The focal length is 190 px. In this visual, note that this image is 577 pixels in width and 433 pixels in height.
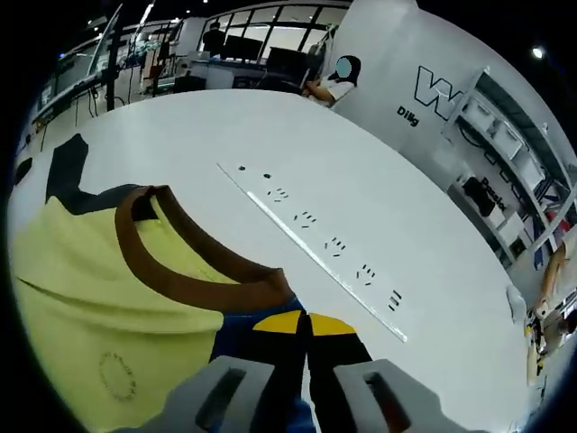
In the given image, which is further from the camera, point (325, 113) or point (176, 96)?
point (325, 113)

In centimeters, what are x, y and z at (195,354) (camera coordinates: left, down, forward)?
(6.3, 7.7, 8.1)

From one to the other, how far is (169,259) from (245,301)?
65 mm

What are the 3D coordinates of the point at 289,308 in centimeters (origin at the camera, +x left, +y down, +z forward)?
(0.7, 5.4, 11.6)

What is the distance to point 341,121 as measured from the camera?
0.593 metres

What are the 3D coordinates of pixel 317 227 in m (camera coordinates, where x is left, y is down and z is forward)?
(-0.017, 0.002, 0.198)

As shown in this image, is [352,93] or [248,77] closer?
[248,77]

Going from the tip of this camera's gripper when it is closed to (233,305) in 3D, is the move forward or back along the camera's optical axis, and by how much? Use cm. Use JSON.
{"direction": "back", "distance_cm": 2.2}

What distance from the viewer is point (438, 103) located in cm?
132.8

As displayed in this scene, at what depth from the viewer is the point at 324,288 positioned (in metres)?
0.153

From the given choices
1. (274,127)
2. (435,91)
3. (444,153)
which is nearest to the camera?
(274,127)

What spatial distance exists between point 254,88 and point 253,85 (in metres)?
0.047

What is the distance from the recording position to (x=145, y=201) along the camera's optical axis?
120 mm

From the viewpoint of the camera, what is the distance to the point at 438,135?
1.062 metres

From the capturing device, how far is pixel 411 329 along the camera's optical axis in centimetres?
14.8

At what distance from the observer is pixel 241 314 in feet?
0.341

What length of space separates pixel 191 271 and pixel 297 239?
9.9cm

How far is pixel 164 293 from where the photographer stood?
9.0 centimetres

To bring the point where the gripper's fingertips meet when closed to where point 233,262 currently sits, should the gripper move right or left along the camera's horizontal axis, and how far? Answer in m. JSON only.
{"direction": "left", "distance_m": 0.059}

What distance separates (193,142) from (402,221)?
345mm

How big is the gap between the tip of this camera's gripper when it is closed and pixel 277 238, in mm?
70

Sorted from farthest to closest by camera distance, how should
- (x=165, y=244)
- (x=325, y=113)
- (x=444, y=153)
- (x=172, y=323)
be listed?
(x=444, y=153) > (x=325, y=113) > (x=165, y=244) > (x=172, y=323)

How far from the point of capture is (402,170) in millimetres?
461

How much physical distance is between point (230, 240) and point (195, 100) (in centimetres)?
45.4

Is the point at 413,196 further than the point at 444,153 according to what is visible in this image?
No

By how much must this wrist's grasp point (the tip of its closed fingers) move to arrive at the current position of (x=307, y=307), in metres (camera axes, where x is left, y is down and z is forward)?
(0.006, 0.007, 0.010)

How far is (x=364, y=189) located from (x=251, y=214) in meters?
0.194
